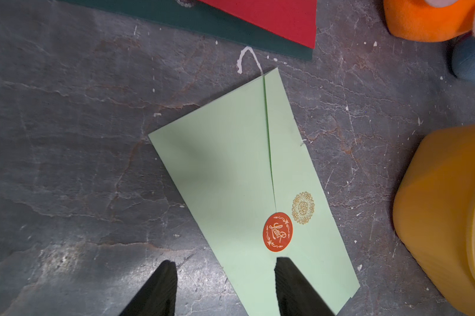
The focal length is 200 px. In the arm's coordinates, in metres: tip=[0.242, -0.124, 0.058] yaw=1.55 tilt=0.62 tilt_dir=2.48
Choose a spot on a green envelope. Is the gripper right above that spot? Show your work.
Green envelope: pixel (234, 175)
Where the gripper would land: (199, 238)
Error right in the image ≈ 0.026 m
Error up in the image ≈ 0.042 m
Image right, in the arm's axes = (cos(yaw), sin(yaw)) = (cos(1.55), sin(1.55)) = (0.021, 1.000)
Image up, in the arm's axes = (-sin(yaw), cos(yaw)) = (-1.000, 0.021)
Move = error right × image right + error up × image up = 0.026 × (0.021, 1.000) + 0.042 × (-1.000, 0.021) = (-0.041, 0.027) m
New position = tip + move = (0.242, -0.124) + (-0.041, 0.027) = (0.201, -0.097) m
Length of the move = √((-0.041)² + 0.027²) = 0.049 m
Lined up (within 0.02 m)? 0.049 ≥ 0.02, so no
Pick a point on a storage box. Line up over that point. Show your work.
Storage box: pixel (439, 206)
Where the gripper would land: (199, 238)
Error right in the image ≈ 0.211 m
Error up in the image ≈ 0.012 m
Image right, in the arm's axes = (cos(yaw), sin(yaw)) = (cos(1.55), sin(1.55)) = (0.021, 1.000)
Image up, in the arm's axes = (-sin(yaw), cos(yaw)) = (-1.000, 0.021)
Move = error right × image right + error up × image up = 0.211 × (0.021, 1.000) + 0.012 × (-1.000, 0.021) = (-0.008, 0.211) m
New position = tip + move = (0.242, -0.124) + (-0.008, 0.211) = (0.234, 0.087) m
Length of the move = √((-0.008)² + 0.211²) = 0.211 m
Lined up before the move (within 0.02 m)? 0.211 ≥ 0.02, so no
